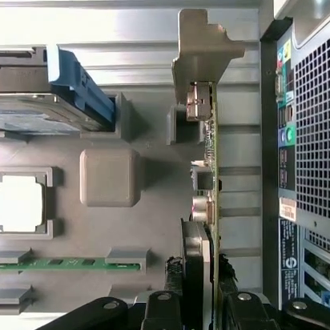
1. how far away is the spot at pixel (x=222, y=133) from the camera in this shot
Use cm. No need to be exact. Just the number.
30
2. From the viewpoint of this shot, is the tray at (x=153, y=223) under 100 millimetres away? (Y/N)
N
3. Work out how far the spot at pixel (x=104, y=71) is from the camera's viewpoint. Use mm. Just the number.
305
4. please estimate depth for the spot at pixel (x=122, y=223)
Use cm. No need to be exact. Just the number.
30
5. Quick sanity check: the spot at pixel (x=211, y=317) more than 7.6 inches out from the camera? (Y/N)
N
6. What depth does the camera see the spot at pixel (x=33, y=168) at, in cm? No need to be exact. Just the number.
29
